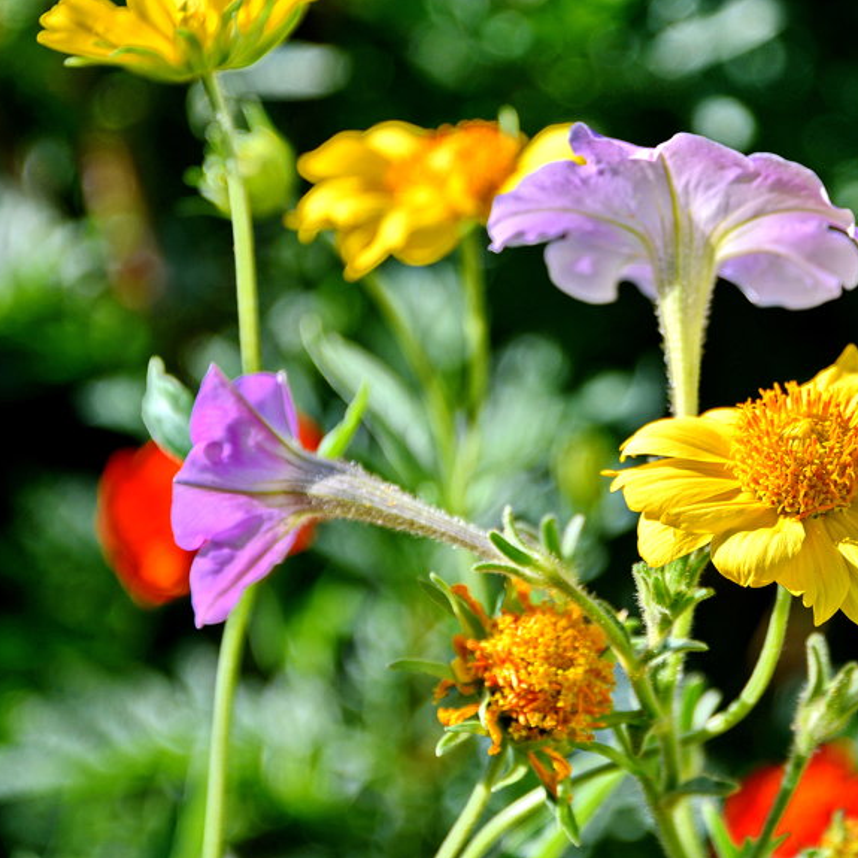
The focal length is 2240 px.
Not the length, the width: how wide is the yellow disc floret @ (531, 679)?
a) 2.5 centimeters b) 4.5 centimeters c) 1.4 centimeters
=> a
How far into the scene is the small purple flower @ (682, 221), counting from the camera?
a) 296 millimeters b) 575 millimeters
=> a
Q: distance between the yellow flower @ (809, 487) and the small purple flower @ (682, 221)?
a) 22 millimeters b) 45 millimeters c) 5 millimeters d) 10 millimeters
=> b
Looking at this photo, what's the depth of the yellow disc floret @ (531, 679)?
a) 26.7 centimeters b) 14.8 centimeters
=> a
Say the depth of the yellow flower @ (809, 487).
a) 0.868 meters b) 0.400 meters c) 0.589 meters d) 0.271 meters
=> d
